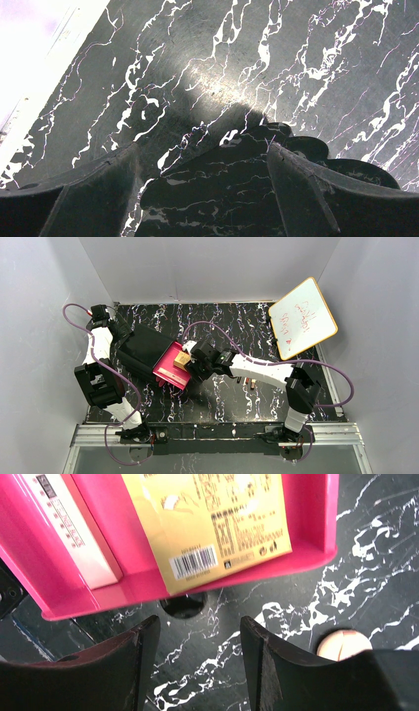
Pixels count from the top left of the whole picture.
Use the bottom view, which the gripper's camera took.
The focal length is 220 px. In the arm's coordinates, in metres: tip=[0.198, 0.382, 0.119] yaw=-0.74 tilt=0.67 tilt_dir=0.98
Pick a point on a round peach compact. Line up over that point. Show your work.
Round peach compact: at (344, 644)
Going straight down, the gripper lands at: (211, 591)
Gap right in the picture ≈ 0.149 m
Gap up in the picture ≈ -0.055 m
Picture right, in the arm's axes = (cos(yaw), sin(yaw)) = (cos(-0.74), sin(-0.74)) = (0.738, -0.674)
Picture up, in the arm's axes = (-sin(yaw), cos(yaw)) = (0.674, 0.738)
Move = gap right × picture right + gap up × picture up = 0.149 × (0.738, -0.674) + (-0.055) × (0.674, 0.738) = (0.073, -0.141) m
Target = tip + move = (0.198, 0.382) + (0.073, -0.141) = (0.271, 0.241) m
Distance to move = √(0.073² + (-0.141)²) = 0.159 m
Lined up before the move (within 0.02 m)? 0.159 ≥ 0.02, so no
